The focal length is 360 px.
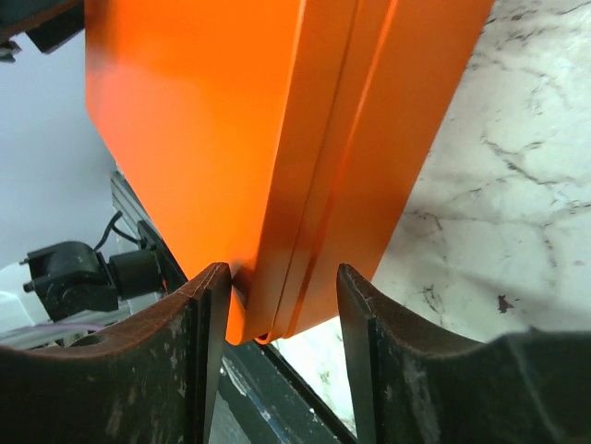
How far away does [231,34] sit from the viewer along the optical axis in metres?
0.12

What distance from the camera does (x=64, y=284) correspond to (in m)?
0.41

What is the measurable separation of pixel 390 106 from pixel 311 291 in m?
0.08

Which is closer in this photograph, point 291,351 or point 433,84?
point 433,84

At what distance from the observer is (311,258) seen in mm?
147

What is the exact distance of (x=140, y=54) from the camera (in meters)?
0.20

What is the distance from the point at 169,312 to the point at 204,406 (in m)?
0.03

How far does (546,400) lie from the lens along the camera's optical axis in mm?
31

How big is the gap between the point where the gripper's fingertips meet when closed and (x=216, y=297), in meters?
0.04

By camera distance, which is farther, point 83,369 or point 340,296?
point 340,296

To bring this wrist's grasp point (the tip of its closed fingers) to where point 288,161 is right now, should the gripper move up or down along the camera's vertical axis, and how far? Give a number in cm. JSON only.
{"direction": "up", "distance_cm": 3.9}

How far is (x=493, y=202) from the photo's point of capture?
0.447ft

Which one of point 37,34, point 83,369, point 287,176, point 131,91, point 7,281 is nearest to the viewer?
point 83,369

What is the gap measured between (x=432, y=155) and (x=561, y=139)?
0.155ft

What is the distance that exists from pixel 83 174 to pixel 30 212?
109mm

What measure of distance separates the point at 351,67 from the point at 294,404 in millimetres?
263

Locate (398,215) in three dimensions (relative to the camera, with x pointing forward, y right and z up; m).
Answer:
(0.171, 0.047, 0.004)

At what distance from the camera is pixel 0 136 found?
0.57 meters

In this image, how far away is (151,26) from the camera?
18.2 centimetres

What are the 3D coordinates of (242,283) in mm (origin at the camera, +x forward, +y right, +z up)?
(140, -22, -23)

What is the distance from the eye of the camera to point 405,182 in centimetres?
15.8

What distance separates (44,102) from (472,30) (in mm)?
672

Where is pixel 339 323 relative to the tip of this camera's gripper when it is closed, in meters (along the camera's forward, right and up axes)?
(0.077, 0.031, -0.042)

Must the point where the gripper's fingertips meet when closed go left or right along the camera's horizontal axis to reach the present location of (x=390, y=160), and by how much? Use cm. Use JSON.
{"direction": "right", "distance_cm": 4.2}

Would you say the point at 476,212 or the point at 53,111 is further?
the point at 53,111

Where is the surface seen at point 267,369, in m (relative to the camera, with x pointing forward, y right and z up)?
(0.313, -0.027, -0.126)

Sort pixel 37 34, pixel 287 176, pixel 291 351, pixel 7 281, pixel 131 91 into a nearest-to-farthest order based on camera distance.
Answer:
1. pixel 287 176
2. pixel 131 91
3. pixel 291 351
4. pixel 37 34
5. pixel 7 281
